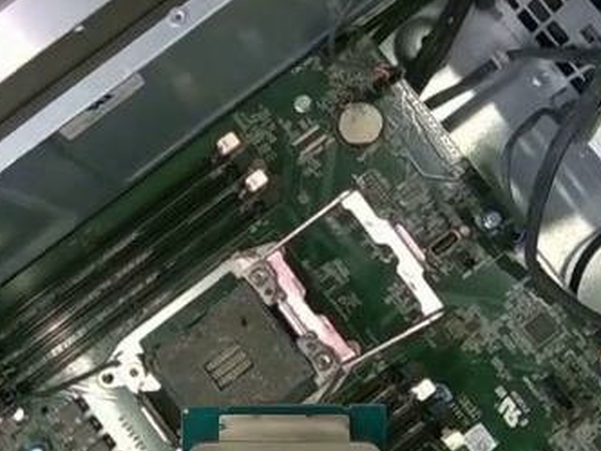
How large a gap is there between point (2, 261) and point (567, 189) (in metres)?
0.26

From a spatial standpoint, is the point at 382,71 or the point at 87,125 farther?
the point at 382,71

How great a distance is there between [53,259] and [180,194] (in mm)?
65

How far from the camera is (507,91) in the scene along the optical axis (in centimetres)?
35.3

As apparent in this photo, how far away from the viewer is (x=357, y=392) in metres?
0.32

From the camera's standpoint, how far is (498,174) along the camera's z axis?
1.142 feet

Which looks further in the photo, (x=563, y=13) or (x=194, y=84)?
(x=563, y=13)

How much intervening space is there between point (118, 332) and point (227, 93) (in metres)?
0.12

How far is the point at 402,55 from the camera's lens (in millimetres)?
353

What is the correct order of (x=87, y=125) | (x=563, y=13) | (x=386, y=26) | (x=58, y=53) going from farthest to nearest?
(x=386, y=26)
(x=563, y=13)
(x=87, y=125)
(x=58, y=53)

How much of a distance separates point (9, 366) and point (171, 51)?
0.19 metres

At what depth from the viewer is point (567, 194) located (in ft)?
1.15

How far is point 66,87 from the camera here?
0.584 feet

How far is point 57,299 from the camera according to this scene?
31.7 centimetres

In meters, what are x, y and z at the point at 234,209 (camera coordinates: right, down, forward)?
(-0.030, -0.007, 0.324)

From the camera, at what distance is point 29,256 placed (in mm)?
316

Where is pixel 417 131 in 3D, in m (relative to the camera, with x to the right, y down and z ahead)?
(0.053, -0.043, 0.335)

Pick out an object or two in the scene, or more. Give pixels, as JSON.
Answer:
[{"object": "cpu cover", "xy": [381, 256]}]
